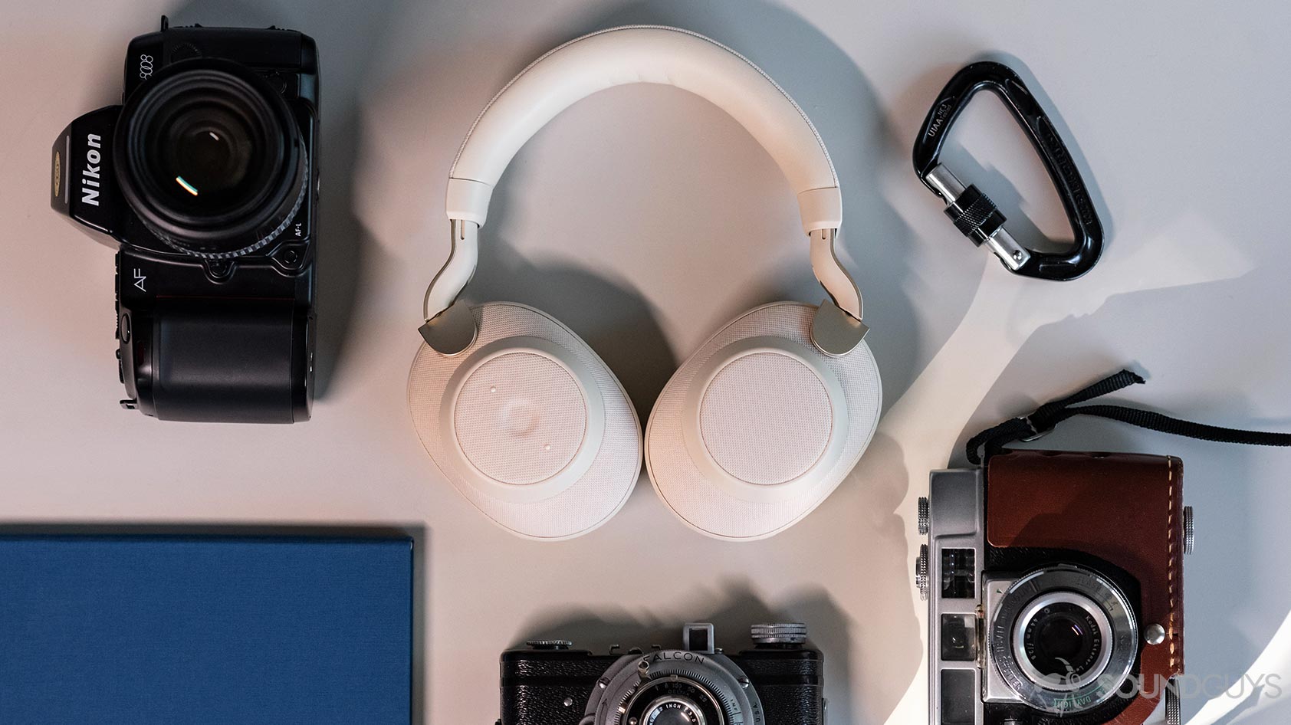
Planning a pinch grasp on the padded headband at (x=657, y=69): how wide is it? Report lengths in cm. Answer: approximately 14 centimetres
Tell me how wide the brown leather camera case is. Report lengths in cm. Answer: approximately 10 centimetres
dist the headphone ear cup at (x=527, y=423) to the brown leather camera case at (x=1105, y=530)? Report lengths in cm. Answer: approximately 23 centimetres
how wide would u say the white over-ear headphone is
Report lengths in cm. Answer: approximately 17 centimetres
